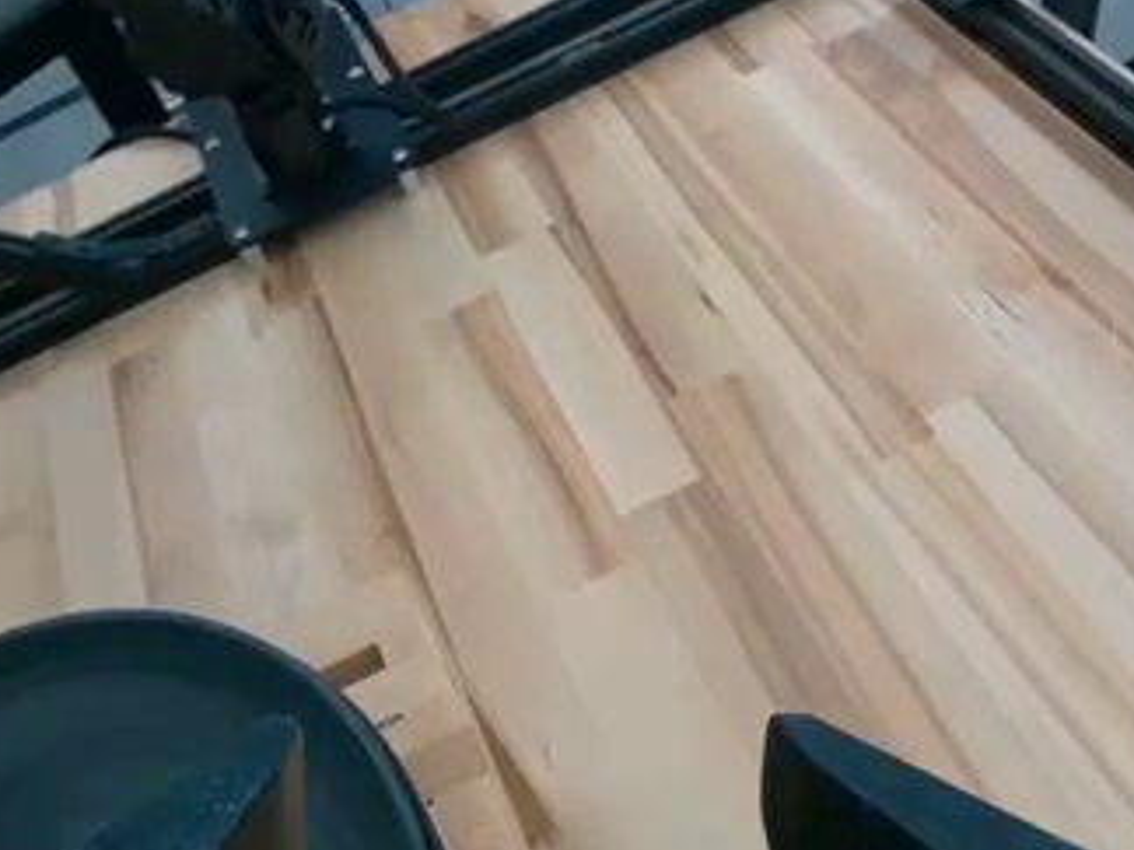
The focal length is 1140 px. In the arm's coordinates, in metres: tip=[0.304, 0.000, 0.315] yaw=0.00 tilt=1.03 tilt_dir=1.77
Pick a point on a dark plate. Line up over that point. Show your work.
Dark plate: at (47, 729)
Going straight down, the gripper lands: below the picture
Error right in the picture ~ -0.148 m
Error up in the picture ~ 0.083 m
Picture right, in the arm's axes = (cos(yaw), sin(yaw)) = (cos(0.00), sin(0.00)) = (1.000, 0.000)
Picture up, in the arm's axes = (-sin(yaw), cos(yaw)) = (0.000, 1.000)
Move = error right * picture right + error up * picture up = -0.148 * (1.000, 0.000) + 0.083 * (0.000, 1.000) = (-0.148, 0.083) m
Goal = tip + move = (0.304, 0.000) + (-0.148, 0.083) = (0.156, 0.083) m
Distance to move = sqrt((-0.148)**2 + 0.083**2) = 0.170 m
Lined up to begin with (within 0.02 m)? 0.170 >= 0.02, so no
